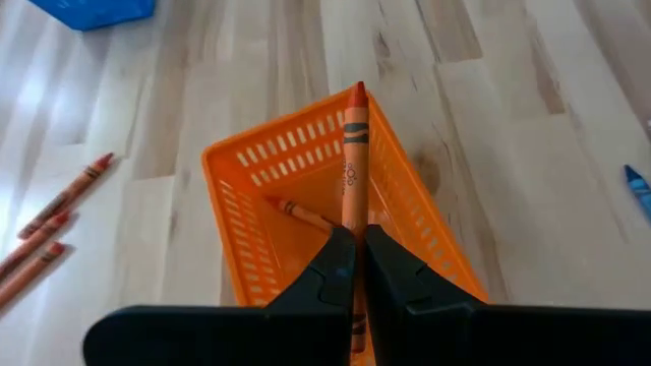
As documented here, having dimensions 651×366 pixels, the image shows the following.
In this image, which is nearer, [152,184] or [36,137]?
[152,184]

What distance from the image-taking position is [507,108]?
0.252 m

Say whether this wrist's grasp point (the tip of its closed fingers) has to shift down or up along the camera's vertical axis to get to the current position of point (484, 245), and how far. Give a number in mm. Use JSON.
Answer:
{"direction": "down", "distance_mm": 20}

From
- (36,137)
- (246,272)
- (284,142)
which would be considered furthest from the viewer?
(36,137)

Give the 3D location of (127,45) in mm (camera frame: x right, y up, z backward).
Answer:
(-207, 145, -337)

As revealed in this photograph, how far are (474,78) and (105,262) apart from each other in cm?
32.2

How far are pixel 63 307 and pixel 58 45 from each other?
0.284 metres

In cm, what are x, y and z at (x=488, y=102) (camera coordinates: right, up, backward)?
(12.6, 6.5, -25.7)

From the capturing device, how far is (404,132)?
0.839ft

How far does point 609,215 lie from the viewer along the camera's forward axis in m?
0.212

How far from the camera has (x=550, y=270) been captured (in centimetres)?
20.4

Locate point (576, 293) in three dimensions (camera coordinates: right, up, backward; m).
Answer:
(0.151, -0.065, -0.197)

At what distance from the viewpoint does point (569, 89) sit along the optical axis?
0.824 feet

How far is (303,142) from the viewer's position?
22.6 cm

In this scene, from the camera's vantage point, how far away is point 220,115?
0.937 ft

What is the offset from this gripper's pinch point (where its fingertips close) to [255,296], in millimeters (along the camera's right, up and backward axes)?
(-49, -41, -68)

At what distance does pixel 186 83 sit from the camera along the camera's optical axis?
0.305 metres

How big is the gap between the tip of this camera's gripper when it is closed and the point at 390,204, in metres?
0.124

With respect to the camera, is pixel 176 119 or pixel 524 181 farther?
pixel 176 119

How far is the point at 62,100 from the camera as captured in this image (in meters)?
0.318

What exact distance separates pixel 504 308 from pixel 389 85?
0.851ft

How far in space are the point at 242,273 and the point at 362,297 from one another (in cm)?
10.2

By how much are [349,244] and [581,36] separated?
1.004 feet

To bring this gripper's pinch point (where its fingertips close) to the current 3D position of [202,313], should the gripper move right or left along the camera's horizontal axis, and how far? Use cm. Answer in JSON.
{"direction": "left", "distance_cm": 2.3}

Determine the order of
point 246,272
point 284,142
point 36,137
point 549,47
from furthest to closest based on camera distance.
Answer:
point 36,137 → point 549,47 → point 284,142 → point 246,272

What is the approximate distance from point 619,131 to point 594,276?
110mm
